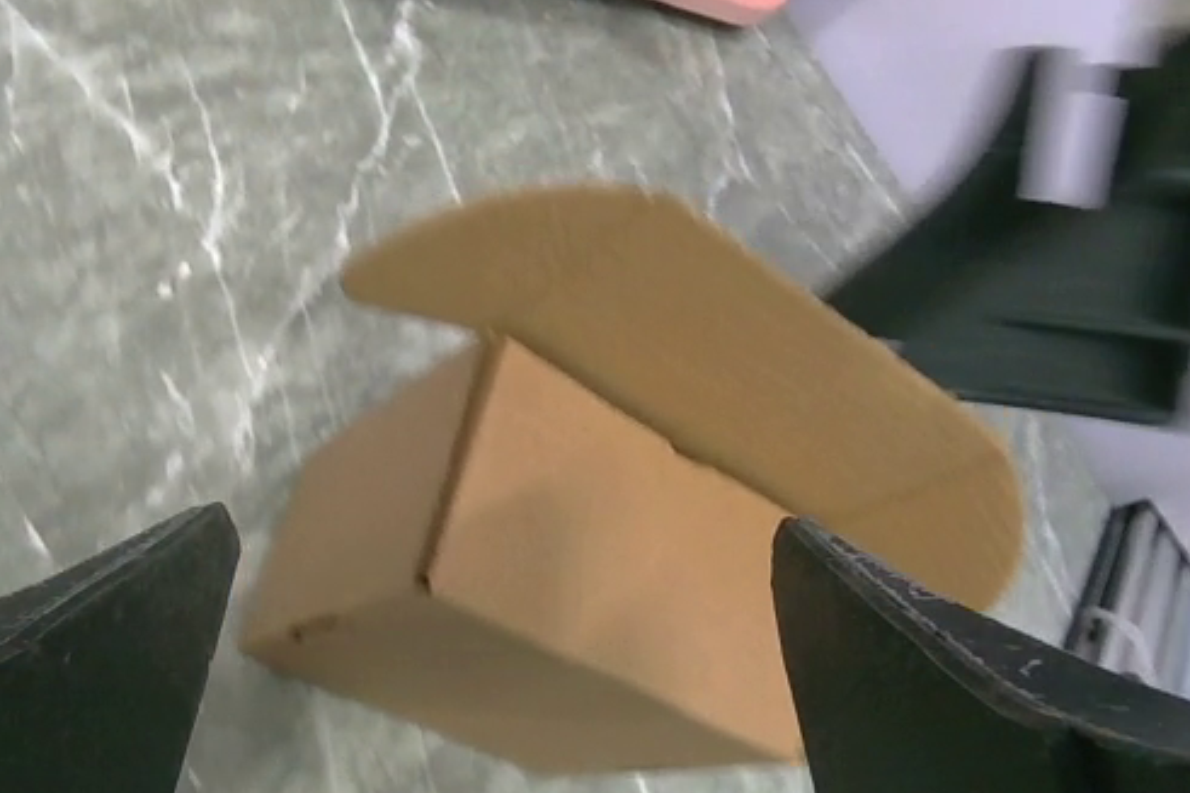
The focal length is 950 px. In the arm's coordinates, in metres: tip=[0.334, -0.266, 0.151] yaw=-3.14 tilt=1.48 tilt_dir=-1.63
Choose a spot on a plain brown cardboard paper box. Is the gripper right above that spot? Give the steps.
Plain brown cardboard paper box: at (519, 561)
Where the gripper would land: (206, 721)
Offset right in the picture ~ 0.026 m
Offset up in the picture ~ 0.014 m
Picture right, in the arm's axes = (cos(yaw), sin(yaw)) = (cos(-3.14), sin(-3.14)) = (-1.000, -0.002)
Picture up, in the arm's axes = (-sin(yaw), cos(yaw)) = (0.002, -1.000)
Move = offset right * picture right + offset up * picture up = 0.026 * (-1.000, -0.002) + 0.014 * (0.002, -1.000) = (-0.026, -0.014) m
New position = tip + move = (0.334, -0.266) + (-0.026, -0.014) = (0.308, -0.280) m
Distance to move = sqrt((-0.026)**2 + (-0.014)**2) = 0.030 m
Lined up (within 0.02 m)? 0.030 >= 0.02, so no
